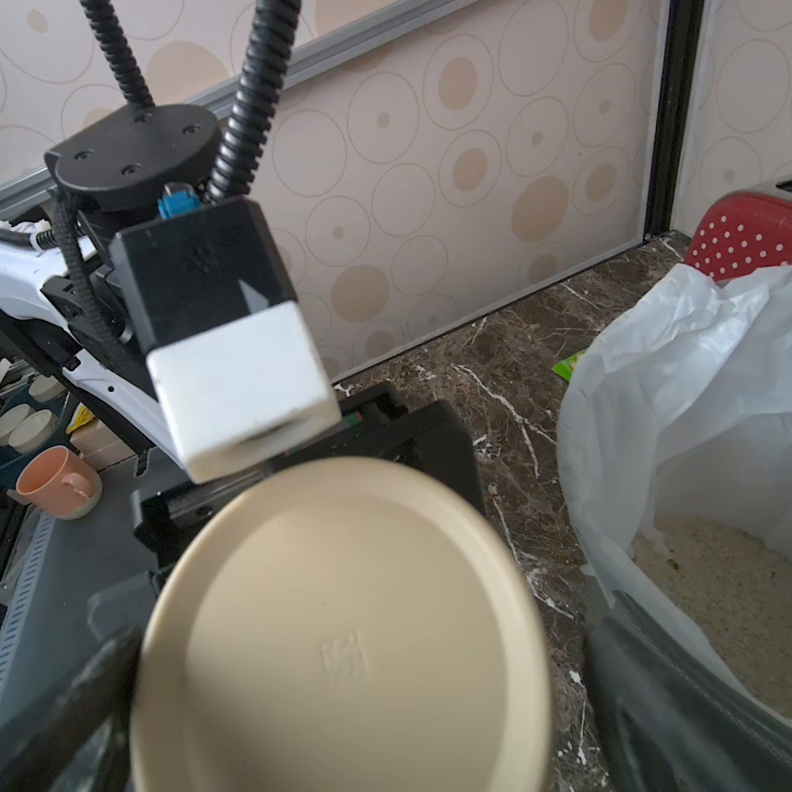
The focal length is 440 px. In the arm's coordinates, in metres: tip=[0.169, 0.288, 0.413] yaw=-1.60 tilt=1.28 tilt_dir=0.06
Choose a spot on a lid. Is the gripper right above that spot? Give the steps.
Lid: at (340, 638)
Where the gripper would land: (369, 646)
Offset right in the image ~ -0.002 m
Offset up in the image ~ -0.003 m
Image right, in the arm's axes = (cos(yaw), sin(yaw)) = (cos(-1.60), sin(-1.60)) = (-0.029, -1.000)
Image up, in the arm's axes = (-sin(yaw), cos(yaw)) = (1.000, -0.029)
Move = offset right * image right + offset up * image up = -0.002 * (-0.029, -1.000) + (-0.003) * (1.000, -0.029) = (-0.003, 0.002) m
New position = tip + move = (0.169, 0.288) + (-0.003, 0.002) = (0.166, 0.290) m
Distance to move = sqrt((-0.003)**2 + 0.002**2) = 0.004 m
Lined up (within 0.02 m)? 0.004 < 0.02, so yes
